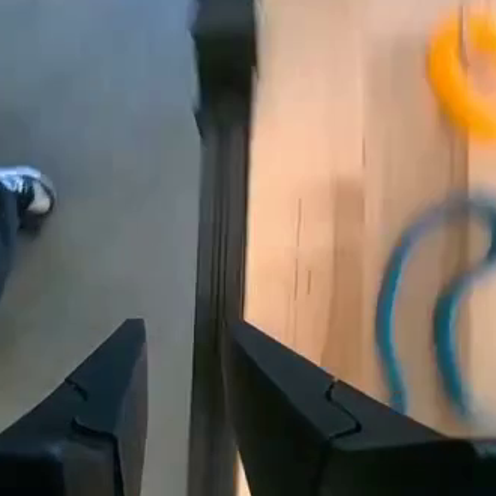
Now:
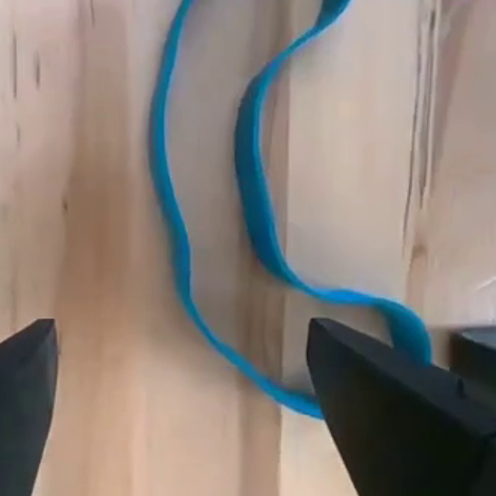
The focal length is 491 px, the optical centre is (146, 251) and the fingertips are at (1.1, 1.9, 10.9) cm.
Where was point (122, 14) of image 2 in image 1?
[360, 250]
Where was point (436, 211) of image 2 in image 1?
out of view
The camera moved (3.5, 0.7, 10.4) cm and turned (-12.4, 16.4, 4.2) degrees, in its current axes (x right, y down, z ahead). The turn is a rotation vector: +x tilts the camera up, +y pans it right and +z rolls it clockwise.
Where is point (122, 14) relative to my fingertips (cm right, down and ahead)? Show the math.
Same point in image 1: (360, 250)
Lens distortion: small
With the camera's turn undone = (360, 250) rotated by (12.4, -16.4, -4.2) degrees = (206, 136)
Disparity in y = 136 − 14 = 122 px
Pixels from centre = 136 − 251 = -115 px
Depth = (focal length × move down − pixels from centre × move ahead) ÷ disparity = (491 × 0.7 − (-115) × 10.4) ÷ 122 = (343.7 − (-1196)) ÷ 122 = 1539.7 ÷ 122 = 12.6 cm
Right of the camera = (x − centre x) × depth ÷ focal length = (122 − 146) × 12.6 ÷ 491 = -0.6 cm
Down from the camera = (y − centre y) × depth ÷ focal length = (14 − 251) × 12.6 ÷ 491 = -6.1 cm
Offset = (right, down, depth) − fingertips = (-0.6, -6.1, 12.6) − (1.1, 1.9, 10.9) = (-1.7, -8.0, 1.7) cm
Is that point where the fingertips would close? no
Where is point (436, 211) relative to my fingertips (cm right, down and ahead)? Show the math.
Same point in image 1: out of view, so can't triangulate
Estimated depth ≈ 14.3 cm
Right of the camera = (x − centre x) × depth ÷ focal length = (436 − 146) × 14.3 ÷ 491 = 8.4 cm
Down from the camera = (y − centre y) × depth ÷ focal length = (211 − 251) × 14.3 ÷ 491 = -1.2 cm
Offset = (right, down, depth) − fingertips = (8.4, -1.2, 14.3) − (1.1, 1.9, 10.9) = (7.3, -3.1, 3.4) cm
Is that point where the fingertips would close? no
